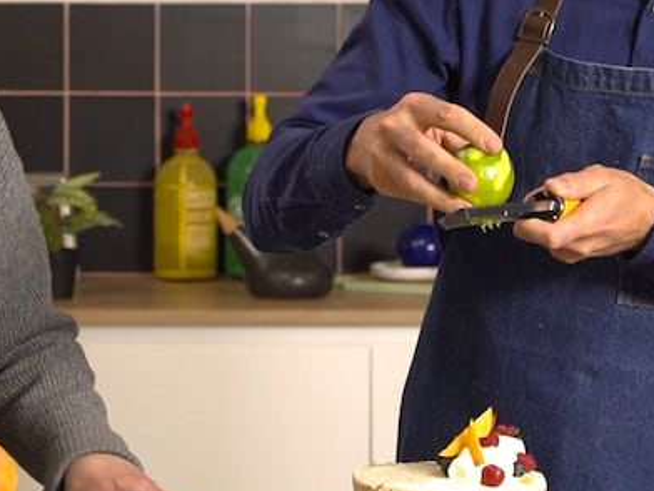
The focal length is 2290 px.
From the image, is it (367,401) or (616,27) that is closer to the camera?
(616,27)

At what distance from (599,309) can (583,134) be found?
0.18 metres

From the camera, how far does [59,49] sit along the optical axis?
4.50m

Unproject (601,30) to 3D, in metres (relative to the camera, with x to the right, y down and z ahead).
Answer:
(0.27, -0.21, 2.30)

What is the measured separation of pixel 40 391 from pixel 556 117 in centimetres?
61

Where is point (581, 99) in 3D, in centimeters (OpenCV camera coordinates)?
(25, -14, 228)

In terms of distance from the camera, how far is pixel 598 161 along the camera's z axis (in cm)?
228

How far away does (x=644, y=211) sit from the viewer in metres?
2.03

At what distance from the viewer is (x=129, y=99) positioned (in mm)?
4536

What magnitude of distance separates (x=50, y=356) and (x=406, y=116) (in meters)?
0.57

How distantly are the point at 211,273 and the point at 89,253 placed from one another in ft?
0.86

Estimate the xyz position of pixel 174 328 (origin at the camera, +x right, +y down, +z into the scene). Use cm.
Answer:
(-27, 15, 403)

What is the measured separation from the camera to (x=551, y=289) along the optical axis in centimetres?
225

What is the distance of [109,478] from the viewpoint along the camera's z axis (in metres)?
2.24

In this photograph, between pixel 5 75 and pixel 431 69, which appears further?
pixel 5 75

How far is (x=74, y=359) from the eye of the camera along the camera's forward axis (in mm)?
2448

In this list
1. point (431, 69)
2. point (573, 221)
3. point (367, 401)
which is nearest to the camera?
point (573, 221)

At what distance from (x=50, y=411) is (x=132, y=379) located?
1657 millimetres

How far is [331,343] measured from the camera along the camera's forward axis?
4.04 metres

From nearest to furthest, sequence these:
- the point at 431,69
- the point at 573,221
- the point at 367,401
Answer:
the point at 573,221 → the point at 431,69 → the point at 367,401

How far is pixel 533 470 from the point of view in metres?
1.85

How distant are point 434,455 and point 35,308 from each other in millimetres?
454
